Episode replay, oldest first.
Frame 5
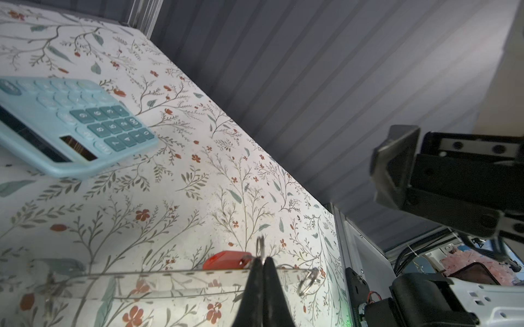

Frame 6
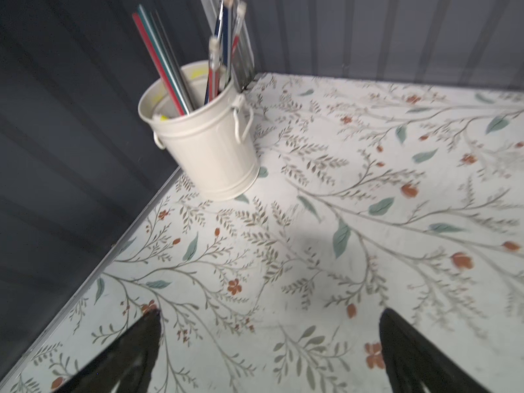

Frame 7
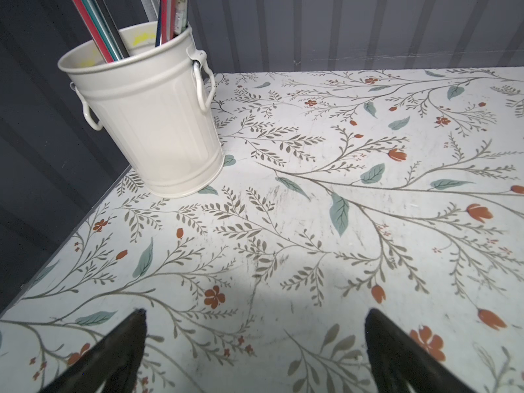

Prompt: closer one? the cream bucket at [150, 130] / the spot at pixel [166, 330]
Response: The spot at pixel [166, 330], by the look of it.

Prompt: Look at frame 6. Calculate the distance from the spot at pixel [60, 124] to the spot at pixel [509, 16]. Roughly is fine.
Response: Best guess: 52cm.

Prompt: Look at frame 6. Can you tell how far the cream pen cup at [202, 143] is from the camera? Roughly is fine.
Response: Looks like 21cm.

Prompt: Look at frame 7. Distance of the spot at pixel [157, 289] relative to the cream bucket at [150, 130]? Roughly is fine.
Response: Estimated: 11cm.

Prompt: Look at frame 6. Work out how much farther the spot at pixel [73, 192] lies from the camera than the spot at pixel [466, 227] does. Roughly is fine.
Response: It's 8cm deeper.

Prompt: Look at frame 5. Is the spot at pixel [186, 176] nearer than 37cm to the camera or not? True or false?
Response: true

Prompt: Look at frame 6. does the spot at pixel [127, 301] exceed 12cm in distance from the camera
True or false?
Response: true

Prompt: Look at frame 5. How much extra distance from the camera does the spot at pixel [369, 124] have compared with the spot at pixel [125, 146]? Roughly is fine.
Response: Approximately 26cm.

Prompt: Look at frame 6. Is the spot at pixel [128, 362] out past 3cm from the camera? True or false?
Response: true

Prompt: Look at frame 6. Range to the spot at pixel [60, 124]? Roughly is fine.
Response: About 25cm from the camera.

